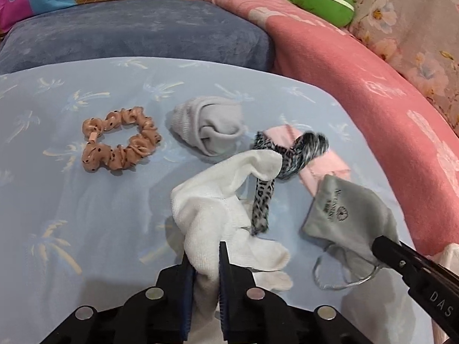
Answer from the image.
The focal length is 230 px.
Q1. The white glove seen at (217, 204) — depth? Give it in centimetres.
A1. Around 12.5 centimetres

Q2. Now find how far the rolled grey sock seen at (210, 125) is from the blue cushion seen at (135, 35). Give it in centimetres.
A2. Around 36.3 centimetres

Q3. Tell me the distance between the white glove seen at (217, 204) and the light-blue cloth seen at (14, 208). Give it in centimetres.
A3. Around 16.6 centimetres

